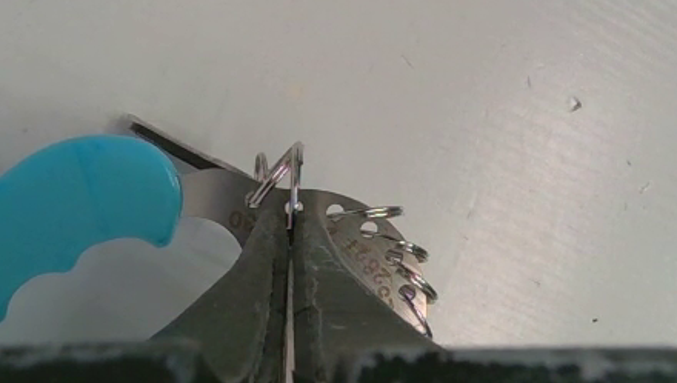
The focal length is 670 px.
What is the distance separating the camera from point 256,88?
21.4 cm

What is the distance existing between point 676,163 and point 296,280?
0.629ft

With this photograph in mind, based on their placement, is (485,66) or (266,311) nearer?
(266,311)

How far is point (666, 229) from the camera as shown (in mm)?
241

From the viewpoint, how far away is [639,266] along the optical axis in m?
0.237

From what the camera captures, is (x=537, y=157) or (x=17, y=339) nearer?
(x=17, y=339)

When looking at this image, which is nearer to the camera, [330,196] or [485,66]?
[330,196]

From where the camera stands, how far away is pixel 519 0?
0.237 m

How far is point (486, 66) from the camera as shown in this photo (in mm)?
232

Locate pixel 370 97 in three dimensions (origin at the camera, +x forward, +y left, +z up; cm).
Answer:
(22.2, -1.0, 3.2)

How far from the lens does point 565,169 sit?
0.234 meters

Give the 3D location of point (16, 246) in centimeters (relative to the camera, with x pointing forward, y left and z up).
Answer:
(15.1, 7.5, -1.3)

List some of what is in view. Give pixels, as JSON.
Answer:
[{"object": "keyring", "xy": [386, 213]}]

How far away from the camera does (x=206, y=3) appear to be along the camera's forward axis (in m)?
0.213

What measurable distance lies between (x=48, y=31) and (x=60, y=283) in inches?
3.10

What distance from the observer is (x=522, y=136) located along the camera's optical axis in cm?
23.2

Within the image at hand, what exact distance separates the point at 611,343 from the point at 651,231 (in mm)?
42

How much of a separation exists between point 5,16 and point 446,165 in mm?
151
